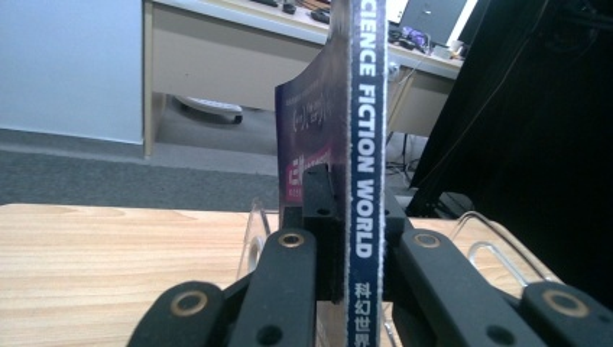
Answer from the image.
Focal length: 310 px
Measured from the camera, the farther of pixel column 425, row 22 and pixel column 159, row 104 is pixel column 425, row 22.
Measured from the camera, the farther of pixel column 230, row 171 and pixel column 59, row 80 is pixel column 230, row 171.
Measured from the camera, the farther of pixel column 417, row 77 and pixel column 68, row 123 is pixel column 417, row 77.
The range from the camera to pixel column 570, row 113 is 1.21 metres.
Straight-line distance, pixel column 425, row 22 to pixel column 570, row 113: 2.00 metres.
